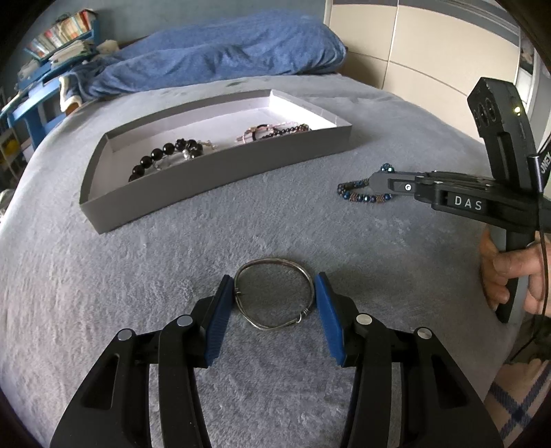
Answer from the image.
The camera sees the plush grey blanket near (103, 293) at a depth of 0.106 metres.
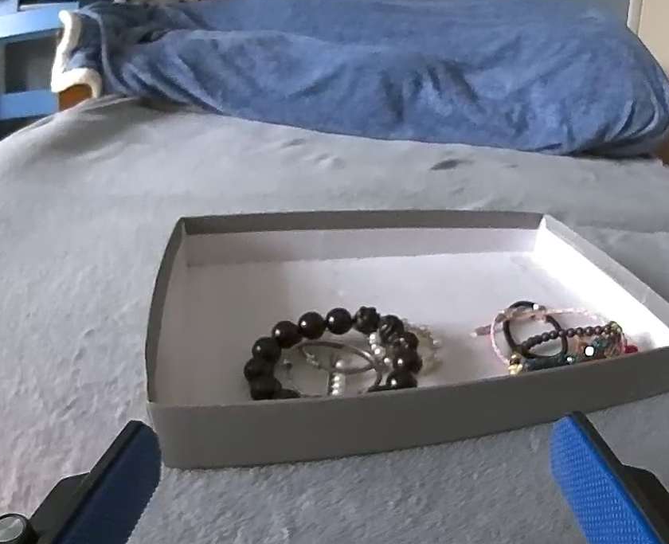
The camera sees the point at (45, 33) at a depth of 1.155 metres.
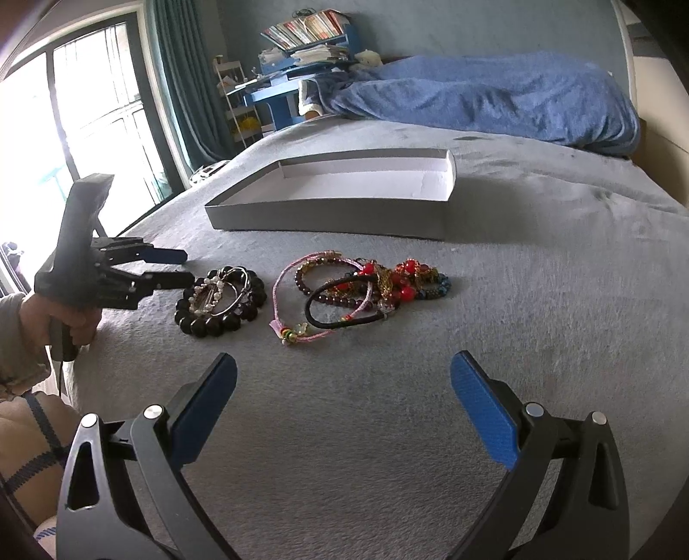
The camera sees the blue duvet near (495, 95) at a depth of 0.636 metres.
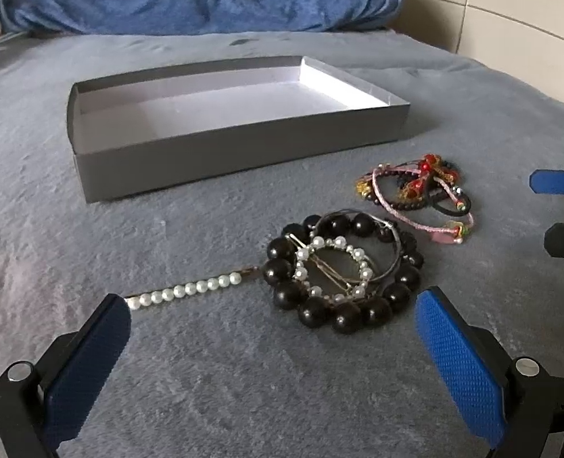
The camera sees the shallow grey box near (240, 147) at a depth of 0.238 metres.
